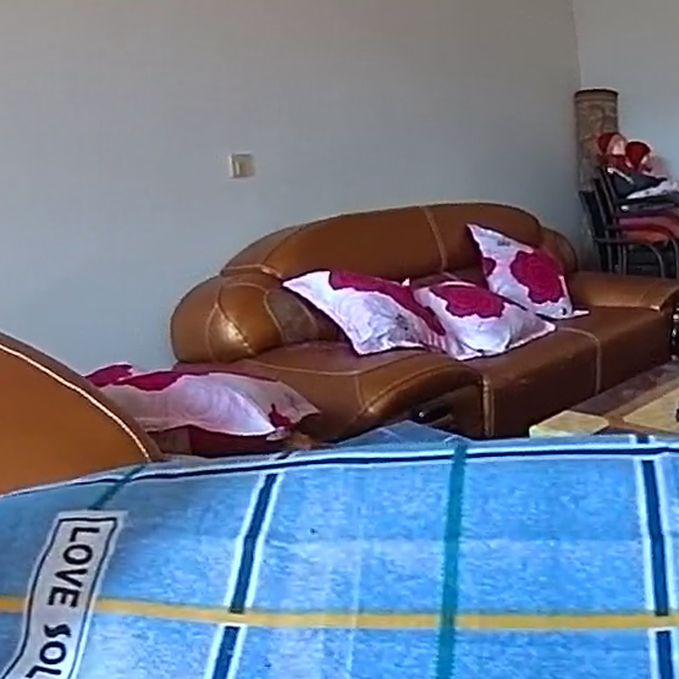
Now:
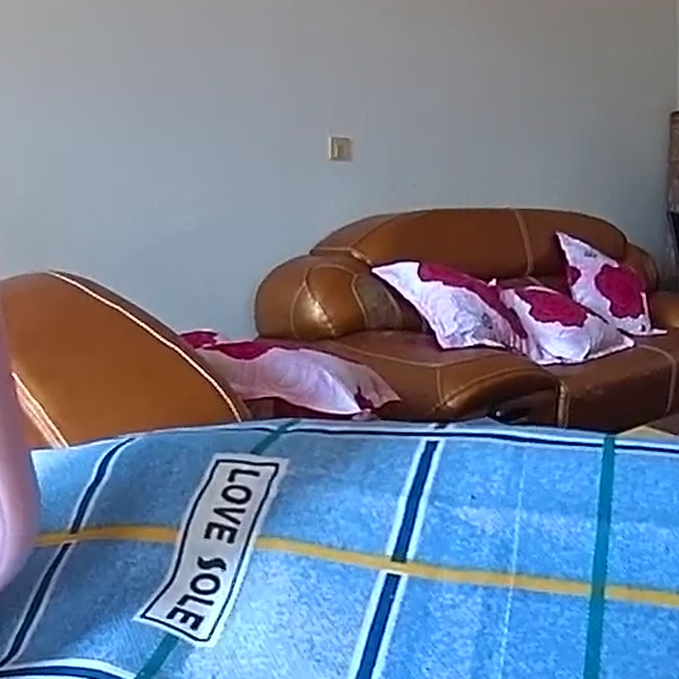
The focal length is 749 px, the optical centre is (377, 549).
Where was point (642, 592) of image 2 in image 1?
[497, 618]
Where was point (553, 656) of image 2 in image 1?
out of view
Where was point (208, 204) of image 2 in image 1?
[113, 236]
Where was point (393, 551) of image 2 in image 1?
[231, 600]
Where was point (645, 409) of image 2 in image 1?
[571, 392]
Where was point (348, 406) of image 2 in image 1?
[261, 426]
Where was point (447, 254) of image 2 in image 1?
[357, 260]
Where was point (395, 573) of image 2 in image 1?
[233, 625]
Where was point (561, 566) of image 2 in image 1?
[406, 597]
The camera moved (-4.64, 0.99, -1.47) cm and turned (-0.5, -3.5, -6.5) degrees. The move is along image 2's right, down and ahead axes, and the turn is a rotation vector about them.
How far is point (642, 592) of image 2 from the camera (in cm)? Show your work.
Match in image 1: (497, 618)
Lens distortion: too large to triangulate
Depth ≈ 27.6 cm
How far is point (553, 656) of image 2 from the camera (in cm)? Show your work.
Match in image 1: out of view, so can't triangulate
Depth ≈ 26.2 cm
